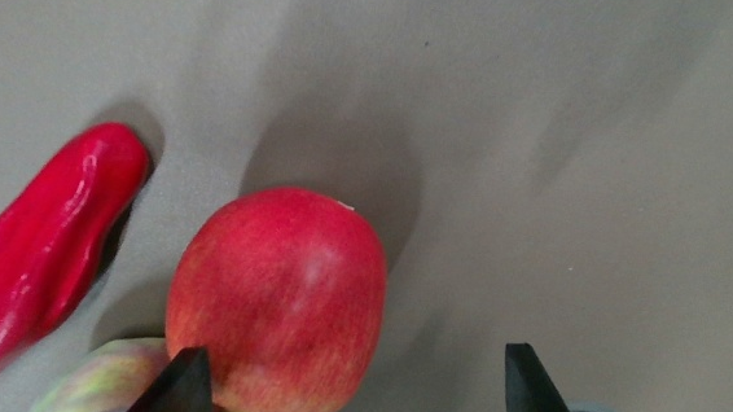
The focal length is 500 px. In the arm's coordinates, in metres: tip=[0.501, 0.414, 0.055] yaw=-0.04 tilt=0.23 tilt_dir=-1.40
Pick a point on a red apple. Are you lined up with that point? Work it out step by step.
Red apple: at (279, 299)
Going straight down, the gripper lands at: (358, 354)
Error right in the image ≈ -0.021 m
Error up in the image ≈ 0.030 m
Image right, in the arm's axes = (cos(yaw), sin(yaw)) = (cos(-0.04), sin(-0.04)) = (0.999, -0.040)
Image up, in the arm's axes = (-sin(yaw), cos(yaw)) = (0.040, 0.999)
Move = error right · image right + error up · image up = -0.021 · (0.999, -0.040) + 0.030 · (0.040, 0.999) = (-0.020, 0.031) m
New position = tip + move = (0.501, 0.414) + (-0.020, 0.031) = (0.481, 0.445) m
Length of the move = √((-0.020)² + 0.031²) = 0.037 m
Lined up (within 0.02 m)? 0.037 ≥ 0.02, so no
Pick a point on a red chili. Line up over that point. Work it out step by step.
Red chili: at (45, 241)
Going straight down, the gripper lands at: (358, 354)
Error right in the image ≈ -0.103 m
Error up in the image ≈ 0.036 m
Image right, in the arm's axes = (cos(yaw), sin(yaw)) = (cos(-0.04), sin(-0.04)) = (0.999, -0.040)
Image up, in the arm's axes = (-sin(yaw), cos(yaw)) = (0.040, 0.999)
Move = error right · image right + error up · image up = -0.103 · (0.999, -0.040) + 0.036 · (0.040, 0.999) = (-0.101, 0.040) m
New position = tip + move = (0.501, 0.414) + (-0.101, 0.040) = (0.400, 0.454) m
Length of the move = √((-0.101)² + 0.040²) = 0.109 m
Lined up before moving (within 0.02 m)? 0.109 ≥ 0.02, so no
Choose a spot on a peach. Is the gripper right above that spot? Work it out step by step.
Peach: at (84, 390)
Going straight down, the gripper lands at: (358, 354)
Error right in the image ≈ -0.094 m
Error up in the image ≈ -0.015 m
Image right, in the arm's axes = (cos(yaw), sin(yaw)) = (cos(-0.04), sin(-0.04)) = (0.999, -0.040)
Image up, in the arm's axes = (-sin(yaw), cos(yaw)) = (0.040, 0.999)
Move = error right · image right + error up · image up = -0.094 · (0.999, -0.040) + (-0.015) · (0.040, 0.999) = (-0.095, -0.011) m
New position = tip + move = (0.501, 0.414) + (-0.095, -0.011) = (0.406, 0.403) m
Length of the move = √((-0.095)² + (-0.011)²) = 0.096 m
Lined up (within 0.02 m)? 0.096 ≥ 0.02, so no
